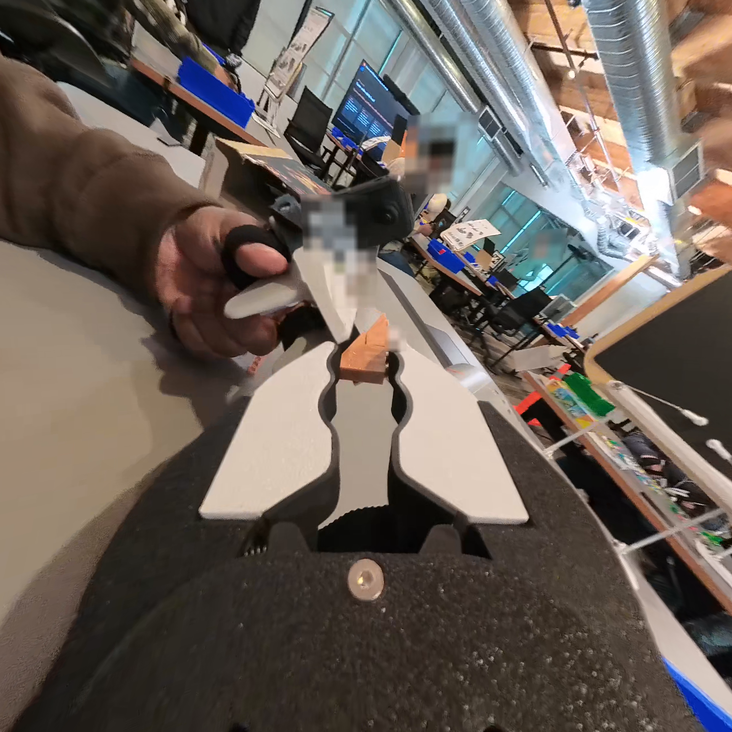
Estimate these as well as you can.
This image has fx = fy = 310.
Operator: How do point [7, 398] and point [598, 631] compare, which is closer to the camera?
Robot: Point [598, 631], by the look of it.
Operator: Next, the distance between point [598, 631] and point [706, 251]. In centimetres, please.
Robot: About 748.2 cm.
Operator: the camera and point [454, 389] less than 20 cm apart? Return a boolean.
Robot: true
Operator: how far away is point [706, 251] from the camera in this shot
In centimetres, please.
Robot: It's 489.4 cm away.
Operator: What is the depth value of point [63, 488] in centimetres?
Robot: 14.1 cm from the camera.
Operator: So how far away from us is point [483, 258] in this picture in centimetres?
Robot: The camera is 489.2 cm from point [483, 258].
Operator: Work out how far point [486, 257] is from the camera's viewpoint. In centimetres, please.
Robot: It's 484.3 cm away.
